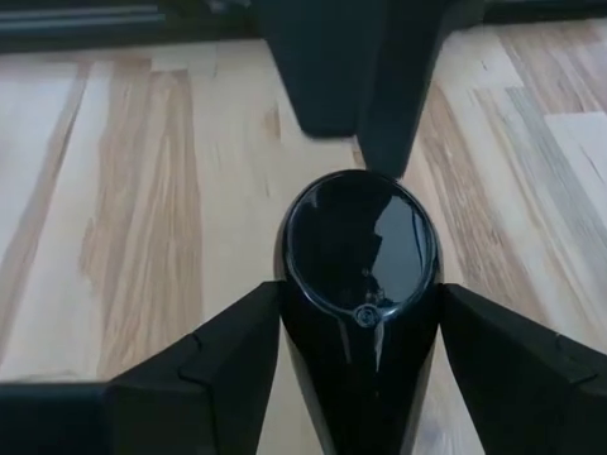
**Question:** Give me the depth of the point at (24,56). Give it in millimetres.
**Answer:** About 316 mm from the camera.

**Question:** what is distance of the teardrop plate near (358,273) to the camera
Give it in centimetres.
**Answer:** Somewhere near 9.9 cm.

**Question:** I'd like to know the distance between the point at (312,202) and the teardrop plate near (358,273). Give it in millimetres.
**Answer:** About 24 mm apart.

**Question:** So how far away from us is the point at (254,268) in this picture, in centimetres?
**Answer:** I'd estimate 21.4 cm.

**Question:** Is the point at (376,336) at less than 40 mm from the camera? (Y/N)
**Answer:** N

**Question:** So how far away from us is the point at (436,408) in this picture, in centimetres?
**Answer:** Maybe 17.4 cm.

